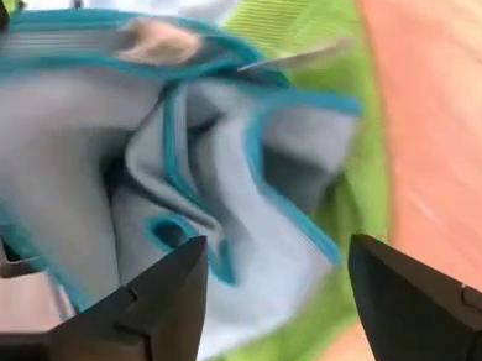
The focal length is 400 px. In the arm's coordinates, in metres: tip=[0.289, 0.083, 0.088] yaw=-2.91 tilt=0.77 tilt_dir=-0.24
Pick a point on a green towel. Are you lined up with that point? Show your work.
Green towel: at (299, 12)
Where the gripper would land if lowered vertically: (400, 219)
Offset right in the image: about -0.048 m
Offset up in the image: about 0.102 m
Image right, in the arm's axes = (cos(yaw), sin(yaw)) = (cos(-2.91), sin(-2.91)) = (-0.973, -0.230)
Image up, in the arm's axes = (-sin(yaw), cos(yaw)) = (0.230, -0.973)
Move = offset right * image right + offset up * image up = -0.048 * (-0.973, -0.230) + 0.102 * (0.230, -0.973) = (0.070, -0.088) m
Goal = tip + move = (0.289, 0.083) + (0.070, -0.088) = (0.359, -0.005) m
Distance to move = sqrt(0.070^2 + (-0.088)^2) = 0.112 m
Lined up (within 0.02 m)? 0.112 >= 0.02, so no
